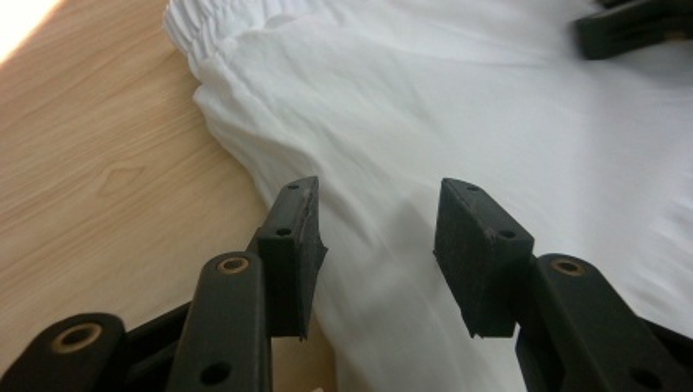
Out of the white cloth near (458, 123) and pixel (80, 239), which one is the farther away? The white cloth near (458, 123), by depth.
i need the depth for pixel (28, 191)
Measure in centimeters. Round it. Roughly 15 cm from the viewpoint.
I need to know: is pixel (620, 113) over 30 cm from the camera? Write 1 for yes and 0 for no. 0
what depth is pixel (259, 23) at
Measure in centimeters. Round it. Approximately 19 cm.
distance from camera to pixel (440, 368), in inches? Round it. Pixel (440, 368) sits about 4 in away.
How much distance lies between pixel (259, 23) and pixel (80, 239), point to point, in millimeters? I get 134 mm.
